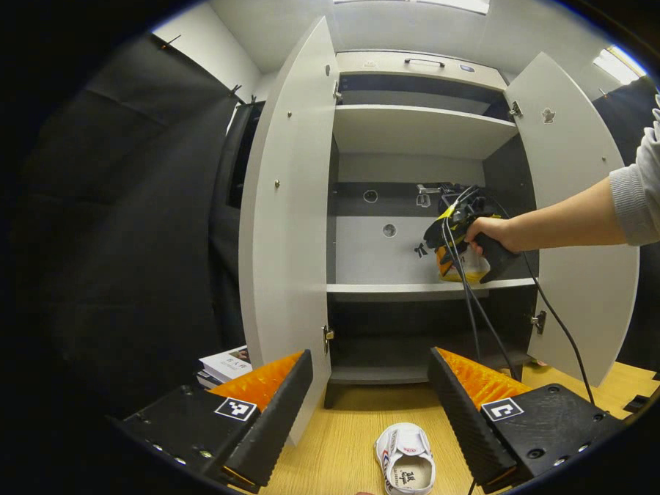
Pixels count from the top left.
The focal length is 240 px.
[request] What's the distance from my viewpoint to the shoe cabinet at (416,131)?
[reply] Estimated at 20.1 inches.
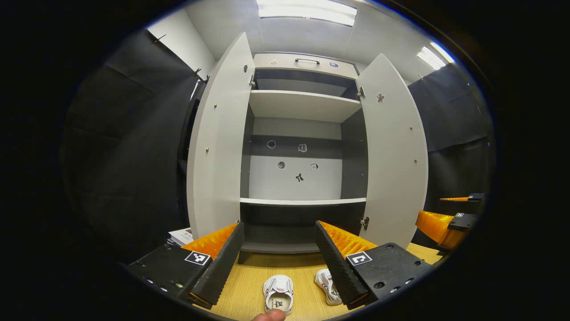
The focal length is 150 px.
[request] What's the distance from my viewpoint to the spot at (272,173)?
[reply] Estimated at 25.9 inches.
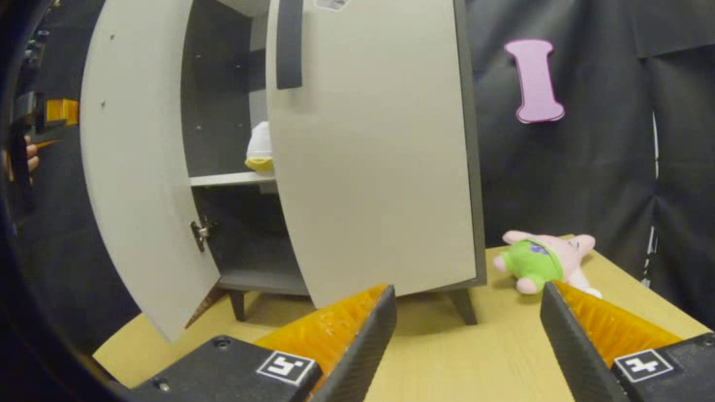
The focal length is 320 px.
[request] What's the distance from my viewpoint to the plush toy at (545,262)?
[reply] Estimated at 21.4 inches.
